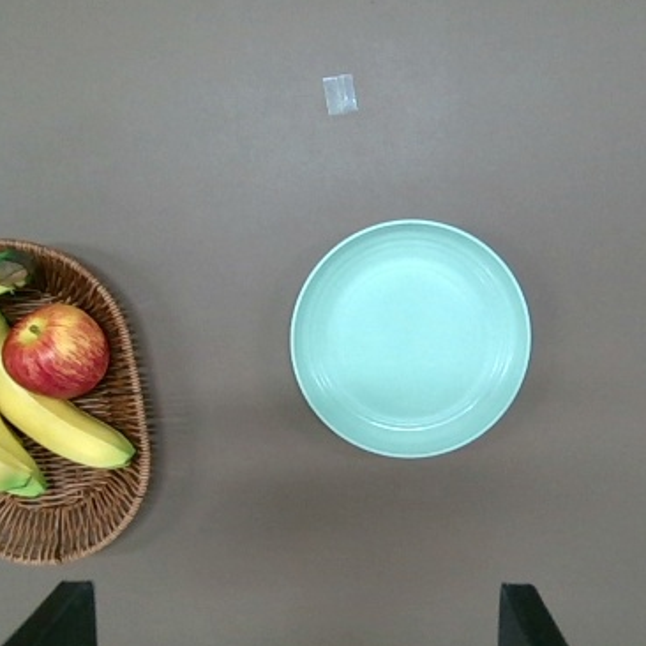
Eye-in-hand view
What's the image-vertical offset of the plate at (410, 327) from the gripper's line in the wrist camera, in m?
0.036 m up
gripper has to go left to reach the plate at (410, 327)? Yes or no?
no
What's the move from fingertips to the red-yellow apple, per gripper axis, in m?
0.210 m left, 0.022 m up and 0.364 m forward
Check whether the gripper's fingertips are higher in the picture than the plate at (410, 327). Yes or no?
no
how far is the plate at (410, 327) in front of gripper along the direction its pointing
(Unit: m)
about 0.421 m
